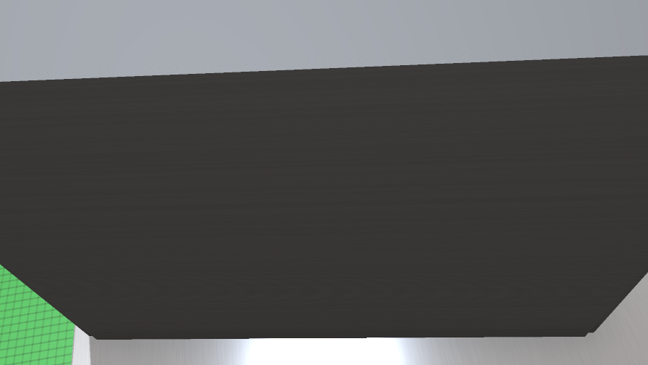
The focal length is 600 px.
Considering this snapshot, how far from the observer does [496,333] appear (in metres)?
0.517

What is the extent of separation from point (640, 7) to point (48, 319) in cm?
134.3

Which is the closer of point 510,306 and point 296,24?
point 296,24

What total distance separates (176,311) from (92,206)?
0.167m

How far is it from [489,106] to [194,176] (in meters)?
0.154

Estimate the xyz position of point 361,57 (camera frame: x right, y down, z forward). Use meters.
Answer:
(0.016, -0.052, 0.250)

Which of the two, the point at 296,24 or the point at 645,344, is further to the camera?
the point at 645,344

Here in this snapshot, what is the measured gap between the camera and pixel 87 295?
463 mm

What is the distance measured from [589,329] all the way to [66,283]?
1.382 feet

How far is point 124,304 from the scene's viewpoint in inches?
18.79

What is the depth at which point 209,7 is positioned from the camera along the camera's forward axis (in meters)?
0.274

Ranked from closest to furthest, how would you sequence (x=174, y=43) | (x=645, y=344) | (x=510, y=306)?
1. (x=174, y=43)
2. (x=510, y=306)
3. (x=645, y=344)

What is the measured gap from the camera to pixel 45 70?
26.0 centimetres

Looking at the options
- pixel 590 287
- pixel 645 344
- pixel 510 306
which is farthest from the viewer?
pixel 645 344

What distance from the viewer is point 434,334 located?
0.524 m

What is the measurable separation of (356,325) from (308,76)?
30.6cm

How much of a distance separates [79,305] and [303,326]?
0.599 ft

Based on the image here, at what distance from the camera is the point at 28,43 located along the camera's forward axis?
271 millimetres

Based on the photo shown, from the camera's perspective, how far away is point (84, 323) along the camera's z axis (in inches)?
20.33

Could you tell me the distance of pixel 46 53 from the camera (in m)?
0.266

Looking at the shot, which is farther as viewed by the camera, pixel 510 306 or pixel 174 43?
pixel 510 306

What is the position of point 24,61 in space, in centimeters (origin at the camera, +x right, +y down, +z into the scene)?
(-13.2, -5.3, 26.4)

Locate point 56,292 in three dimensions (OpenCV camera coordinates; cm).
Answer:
(-20.5, 8.4, 45.8)
